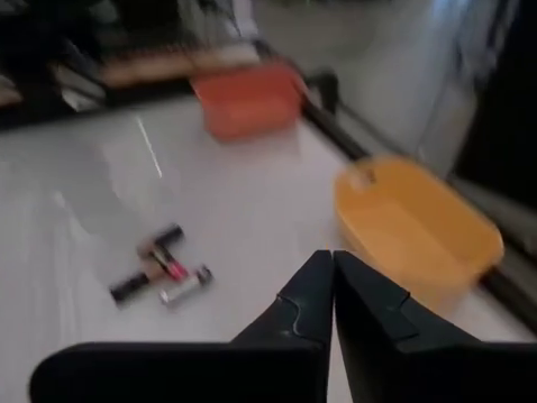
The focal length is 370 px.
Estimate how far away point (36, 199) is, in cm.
42.5
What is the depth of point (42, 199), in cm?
42.5
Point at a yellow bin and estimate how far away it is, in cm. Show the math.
Position in the image: (416, 231)
Edges: (345, 172), (476, 281)
Apparent span = √((476 − 345)² + (281 − 172)²) = 170 px
Actual span ≈ 16.4 cm
Depth = focal length × actual span ÷ apparent span = 370 × 16.4 ÷ 170 = 35.7 cm
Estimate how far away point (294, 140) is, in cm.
53.3
